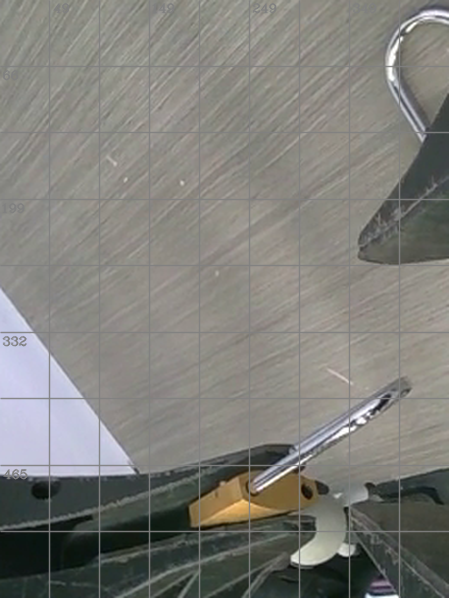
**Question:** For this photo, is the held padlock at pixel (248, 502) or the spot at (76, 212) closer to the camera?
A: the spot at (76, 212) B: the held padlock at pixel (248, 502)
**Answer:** B

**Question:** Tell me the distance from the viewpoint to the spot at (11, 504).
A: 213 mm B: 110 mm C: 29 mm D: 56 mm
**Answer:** A

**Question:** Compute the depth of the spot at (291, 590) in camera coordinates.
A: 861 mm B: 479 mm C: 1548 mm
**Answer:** B

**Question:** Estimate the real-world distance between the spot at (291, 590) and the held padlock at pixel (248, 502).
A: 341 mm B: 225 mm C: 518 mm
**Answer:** A

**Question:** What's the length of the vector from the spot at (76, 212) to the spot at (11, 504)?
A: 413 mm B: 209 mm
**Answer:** A

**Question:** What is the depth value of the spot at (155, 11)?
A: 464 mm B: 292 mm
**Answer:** A

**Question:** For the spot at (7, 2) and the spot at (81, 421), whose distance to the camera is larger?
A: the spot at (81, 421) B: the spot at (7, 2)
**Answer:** A

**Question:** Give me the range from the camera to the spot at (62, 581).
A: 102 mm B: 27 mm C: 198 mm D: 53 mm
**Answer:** C

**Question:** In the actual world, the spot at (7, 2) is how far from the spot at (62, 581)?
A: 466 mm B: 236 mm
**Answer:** A

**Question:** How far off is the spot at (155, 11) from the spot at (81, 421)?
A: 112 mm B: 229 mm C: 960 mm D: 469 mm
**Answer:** D

